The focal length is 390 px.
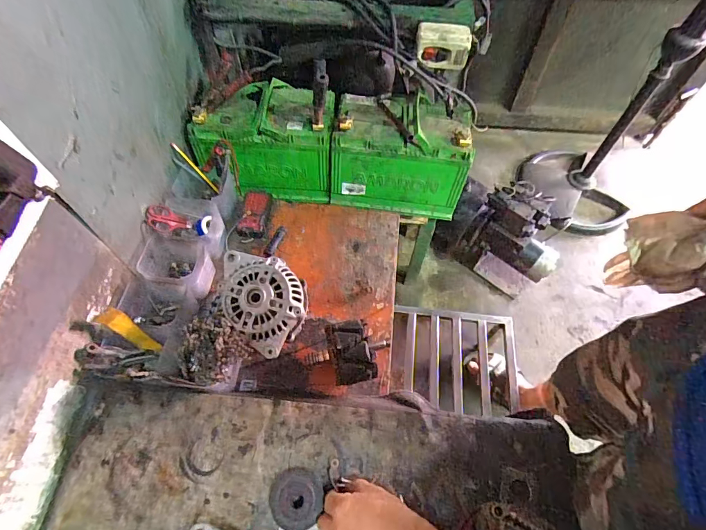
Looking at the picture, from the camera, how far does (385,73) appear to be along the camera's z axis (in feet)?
3.425

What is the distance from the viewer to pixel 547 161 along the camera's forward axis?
63.32 inches

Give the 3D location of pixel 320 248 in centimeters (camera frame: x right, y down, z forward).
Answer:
(-7.0, -3.5, 83.5)

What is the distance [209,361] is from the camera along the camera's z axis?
582 millimetres

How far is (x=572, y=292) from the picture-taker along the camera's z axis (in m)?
1.283

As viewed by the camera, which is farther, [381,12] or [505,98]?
[505,98]

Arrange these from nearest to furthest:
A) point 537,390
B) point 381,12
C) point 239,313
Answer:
point 239,313 < point 381,12 < point 537,390

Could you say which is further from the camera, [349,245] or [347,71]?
[347,71]

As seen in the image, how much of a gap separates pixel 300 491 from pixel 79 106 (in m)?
0.604

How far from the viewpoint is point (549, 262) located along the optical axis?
3.897 feet

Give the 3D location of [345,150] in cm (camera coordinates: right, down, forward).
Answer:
(-1.7, -24.2, 83.1)

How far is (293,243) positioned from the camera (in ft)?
2.733

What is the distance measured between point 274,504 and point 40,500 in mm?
334

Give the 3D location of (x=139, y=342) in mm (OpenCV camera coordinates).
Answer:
(-351, 127, 642)

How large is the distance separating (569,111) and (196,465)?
1799 millimetres

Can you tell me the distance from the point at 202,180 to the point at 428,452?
0.680 meters

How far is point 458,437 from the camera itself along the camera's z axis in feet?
1.903

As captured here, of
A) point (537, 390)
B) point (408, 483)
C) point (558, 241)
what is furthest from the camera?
point (558, 241)

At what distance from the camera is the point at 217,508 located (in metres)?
0.531

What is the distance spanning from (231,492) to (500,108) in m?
1.628

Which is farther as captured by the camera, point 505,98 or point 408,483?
point 505,98

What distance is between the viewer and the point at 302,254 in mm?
822

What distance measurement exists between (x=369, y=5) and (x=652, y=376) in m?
0.775
